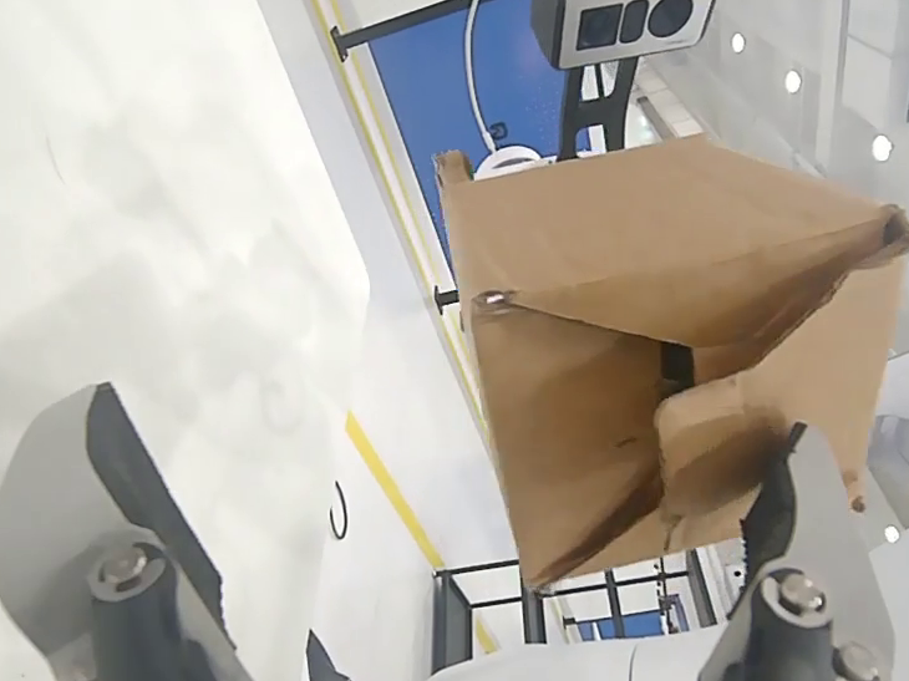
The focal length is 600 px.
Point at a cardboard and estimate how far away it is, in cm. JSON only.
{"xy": [594, 263], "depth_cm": 11.1}
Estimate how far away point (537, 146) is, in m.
2.996
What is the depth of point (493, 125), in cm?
293.7
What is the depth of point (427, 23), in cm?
261.2
